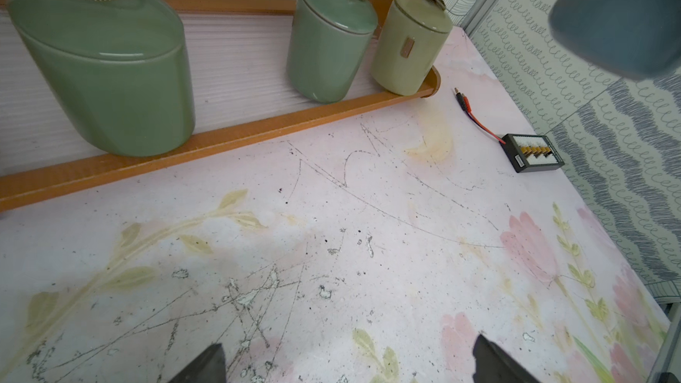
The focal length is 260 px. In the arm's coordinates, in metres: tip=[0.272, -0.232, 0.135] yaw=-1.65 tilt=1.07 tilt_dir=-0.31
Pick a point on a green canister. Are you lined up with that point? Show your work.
Green canister: pixel (335, 18)
Where the gripper would land, going straight down: (288, 371)
Offset right in the picture ≈ -0.011 m (measured in the arm's xy plane; from this camera angle, the point appears right of the landing spot)
Offset up in the picture ≈ 0.252 m
Picture right, in the arm's axes = (cos(yaw), sin(yaw)) = (cos(-1.65), sin(-1.65)) = (-0.079, -0.997)
Picture up, in the arm's axes = (-sin(yaw), cos(yaw)) = (0.997, -0.079)
Move = offset right × picture right + offset up × picture up = -0.011 × (-0.079, -0.997) + 0.252 × (0.997, -0.079) = (0.252, -0.009) m
New position = tip + move = (0.272, -0.232) + (0.252, -0.009) = (0.524, -0.241) m
Length of the move = √(0.252² + (-0.009)²) = 0.252 m
Lined up (within 0.02 m)? 0.252 ≥ 0.02, so no
